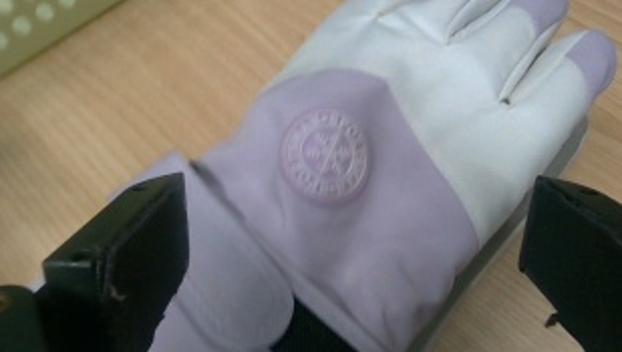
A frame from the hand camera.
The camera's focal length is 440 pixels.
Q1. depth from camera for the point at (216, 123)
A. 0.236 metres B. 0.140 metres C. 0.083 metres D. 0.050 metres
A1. A. 0.236 metres

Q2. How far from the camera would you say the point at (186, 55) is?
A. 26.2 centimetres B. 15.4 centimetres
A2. A. 26.2 centimetres

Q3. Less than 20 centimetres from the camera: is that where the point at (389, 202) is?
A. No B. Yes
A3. B. Yes

